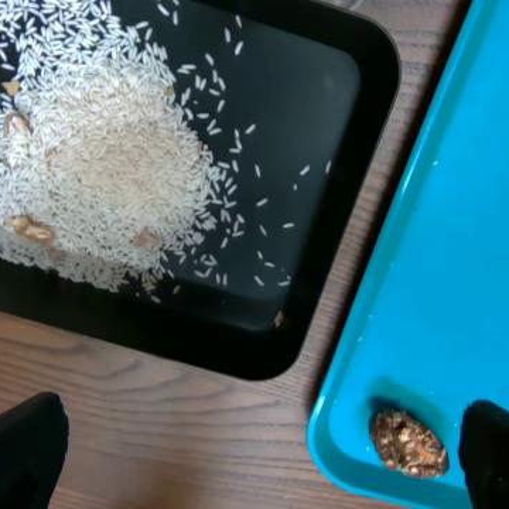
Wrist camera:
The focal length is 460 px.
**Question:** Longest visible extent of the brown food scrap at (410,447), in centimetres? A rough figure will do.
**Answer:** 5 centimetres.

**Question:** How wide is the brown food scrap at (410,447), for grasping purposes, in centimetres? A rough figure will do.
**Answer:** 3 centimetres.

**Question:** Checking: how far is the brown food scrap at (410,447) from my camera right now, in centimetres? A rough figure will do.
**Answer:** 28 centimetres.

